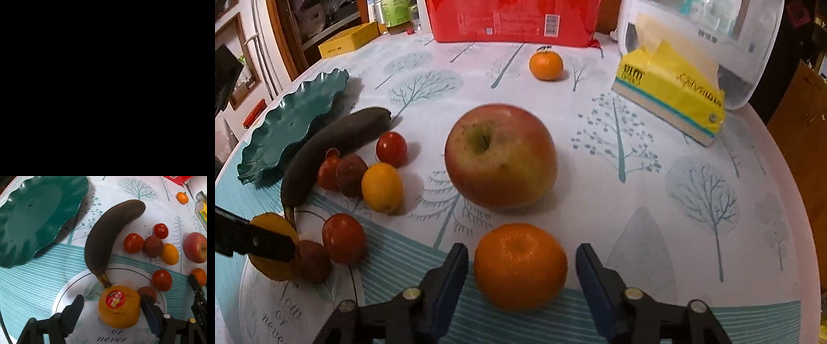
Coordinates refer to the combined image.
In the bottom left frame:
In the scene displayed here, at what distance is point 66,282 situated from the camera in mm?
127

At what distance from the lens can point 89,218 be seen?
14.3 cm

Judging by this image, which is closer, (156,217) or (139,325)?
(139,325)

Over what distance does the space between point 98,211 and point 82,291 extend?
0.414 feet

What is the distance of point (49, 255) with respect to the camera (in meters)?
0.130

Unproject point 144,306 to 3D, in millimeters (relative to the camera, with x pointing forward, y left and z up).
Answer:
(87, -44, -48)

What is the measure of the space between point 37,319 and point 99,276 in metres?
0.133

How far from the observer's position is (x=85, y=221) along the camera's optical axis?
142 mm

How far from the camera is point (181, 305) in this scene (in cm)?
13.9

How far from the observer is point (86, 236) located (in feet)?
0.455

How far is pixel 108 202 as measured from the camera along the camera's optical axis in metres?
0.151

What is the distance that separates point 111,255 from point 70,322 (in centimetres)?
10.0

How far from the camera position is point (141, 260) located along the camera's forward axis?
0.142 meters

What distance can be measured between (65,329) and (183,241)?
0.250 meters

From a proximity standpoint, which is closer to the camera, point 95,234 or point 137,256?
point 95,234

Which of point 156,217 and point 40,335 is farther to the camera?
point 156,217

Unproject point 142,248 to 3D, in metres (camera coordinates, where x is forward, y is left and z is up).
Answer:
(0.134, -0.057, 0.018)
